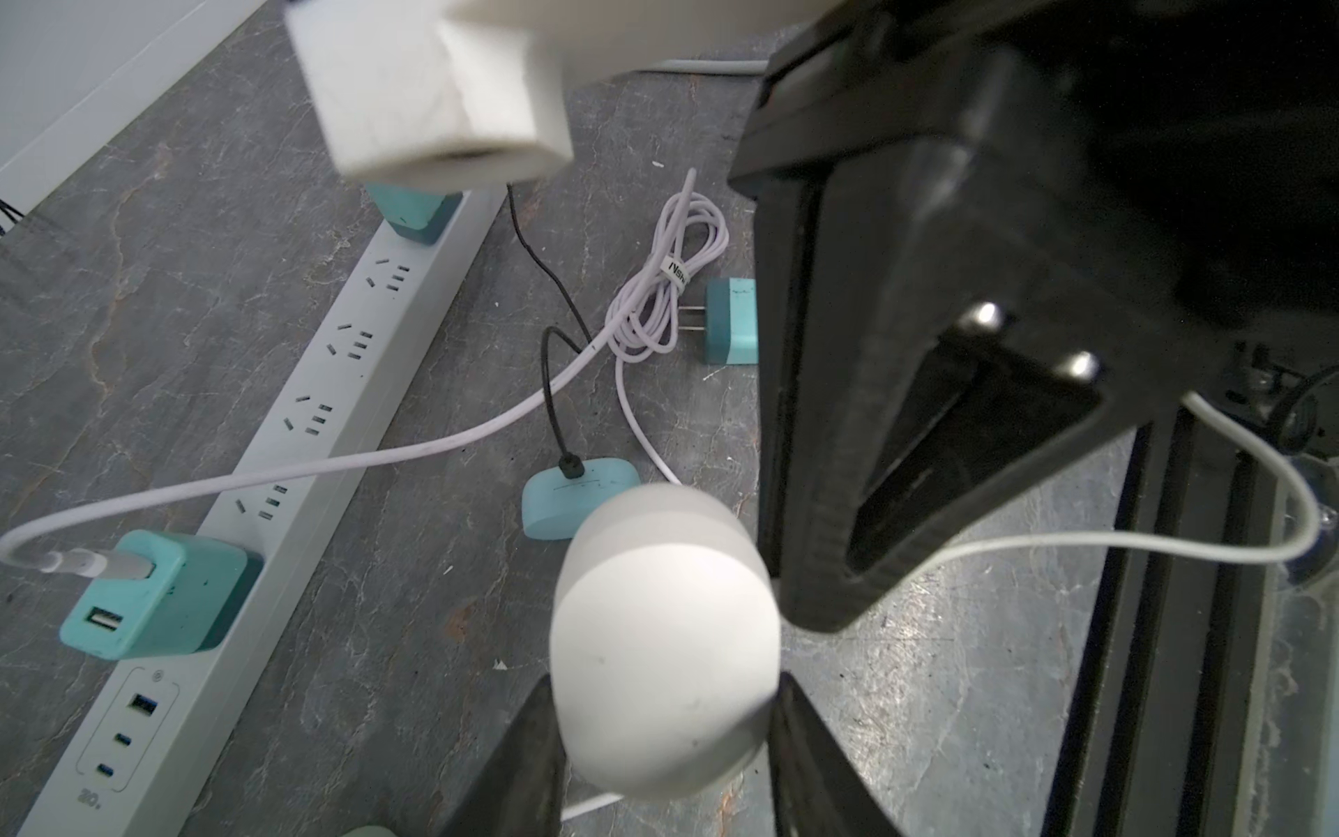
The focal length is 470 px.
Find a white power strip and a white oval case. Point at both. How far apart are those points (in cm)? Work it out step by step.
White power strip: pixel (348, 348), depth: about 25.0 cm
White oval case: pixel (662, 637), depth: about 7.6 cm
Difference across the image: about 18.3 cm
Depth difference = 25.0 - 7.6 = 17.4 cm
Straight-line distance = sqrt(difference across the image^2 + depth difference^2) = sqrt(18.3^2 + 17.4^2) = 25.3 cm
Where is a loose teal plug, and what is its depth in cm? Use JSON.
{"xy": [731, 323], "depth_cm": 24.8}
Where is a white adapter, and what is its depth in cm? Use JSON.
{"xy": [427, 95], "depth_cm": 6.1}
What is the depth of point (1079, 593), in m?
0.229
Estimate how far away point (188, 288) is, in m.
0.304
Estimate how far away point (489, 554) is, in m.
0.244
